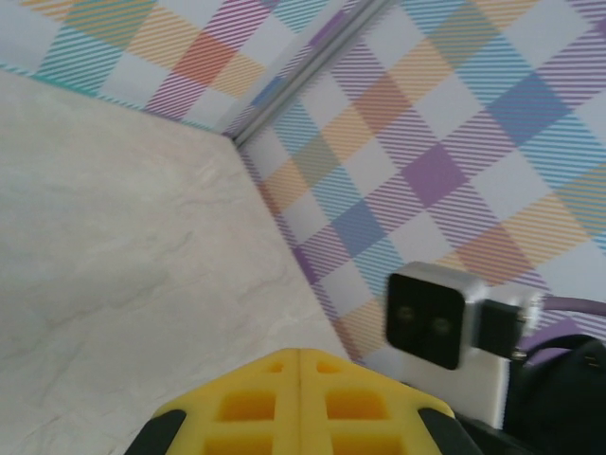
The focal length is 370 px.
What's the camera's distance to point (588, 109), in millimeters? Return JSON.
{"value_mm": 560}
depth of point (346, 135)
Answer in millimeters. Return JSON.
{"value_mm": 765}
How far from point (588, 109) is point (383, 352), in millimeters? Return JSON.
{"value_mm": 529}
